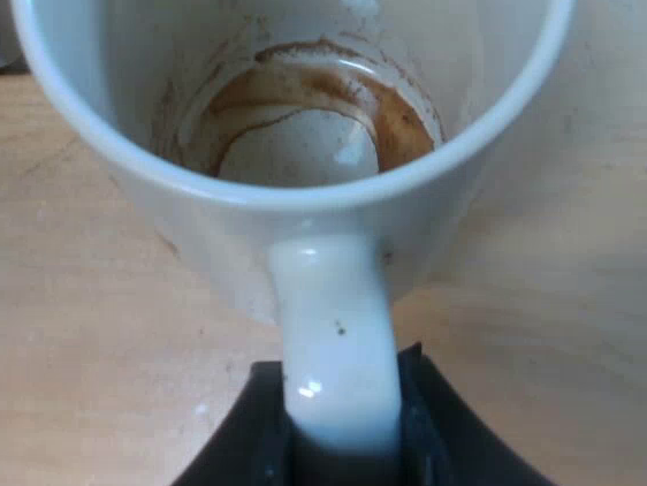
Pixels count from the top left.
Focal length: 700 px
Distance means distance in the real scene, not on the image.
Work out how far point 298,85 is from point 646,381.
approximately 14 cm
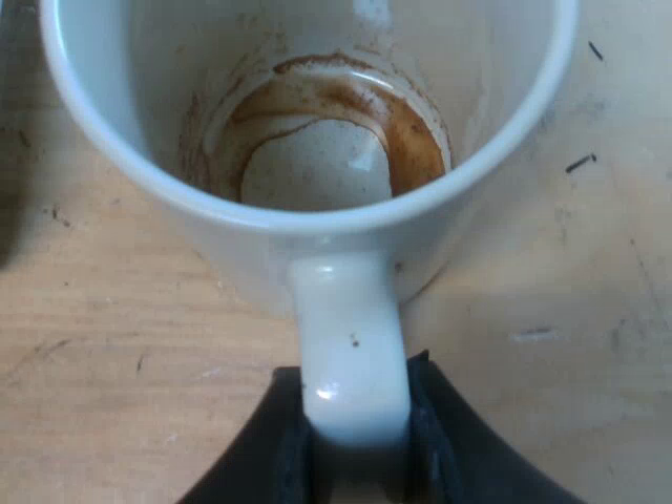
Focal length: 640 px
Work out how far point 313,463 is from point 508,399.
approximately 10 cm
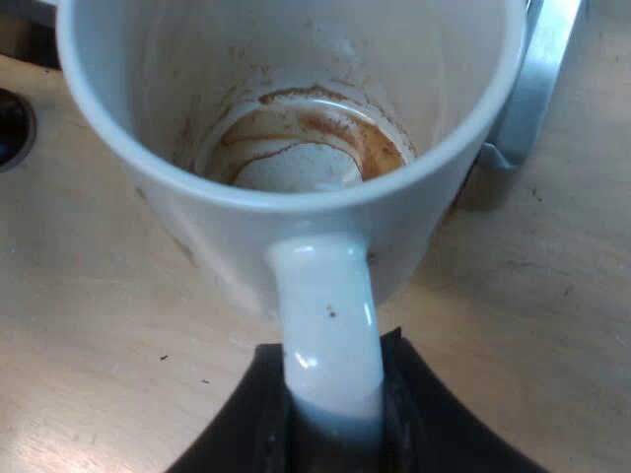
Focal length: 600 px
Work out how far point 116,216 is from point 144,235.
approximately 2 cm
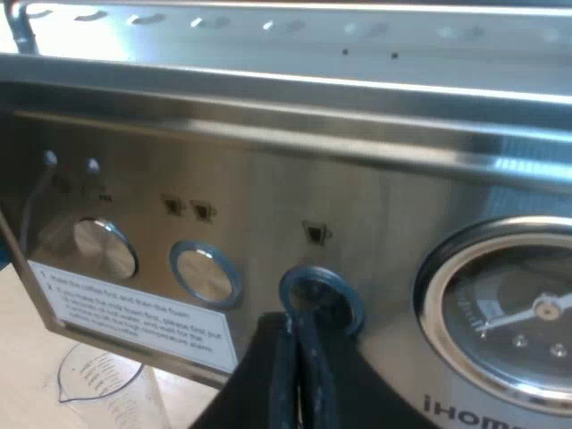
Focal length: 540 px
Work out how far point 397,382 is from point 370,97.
approximately 7 cm
